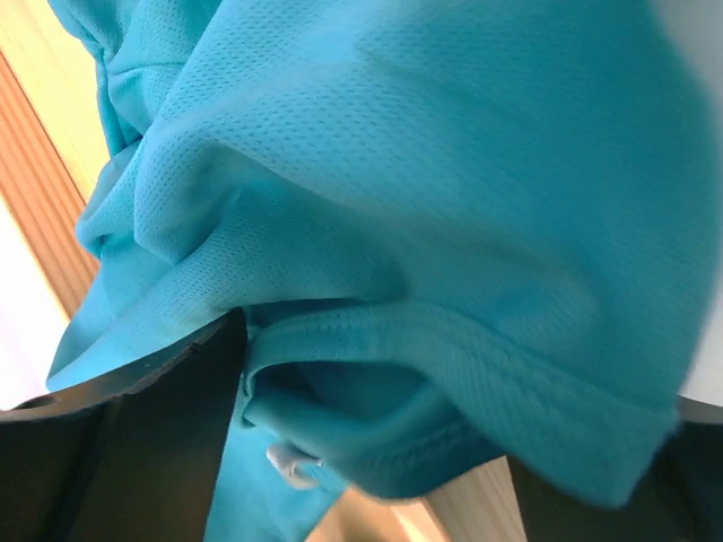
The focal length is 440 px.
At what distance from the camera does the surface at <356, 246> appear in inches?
about 3.8 inches

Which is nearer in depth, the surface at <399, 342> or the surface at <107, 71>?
the surface at <399, 342>

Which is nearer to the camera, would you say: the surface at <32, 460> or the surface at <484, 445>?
the surface at <32, 460>

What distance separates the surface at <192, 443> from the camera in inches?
about 4.2 inches

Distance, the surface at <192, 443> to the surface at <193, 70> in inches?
about 3.4 inches

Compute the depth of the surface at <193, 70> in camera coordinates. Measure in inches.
about 3.7 inches

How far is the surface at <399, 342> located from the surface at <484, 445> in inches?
about 1.1 inches

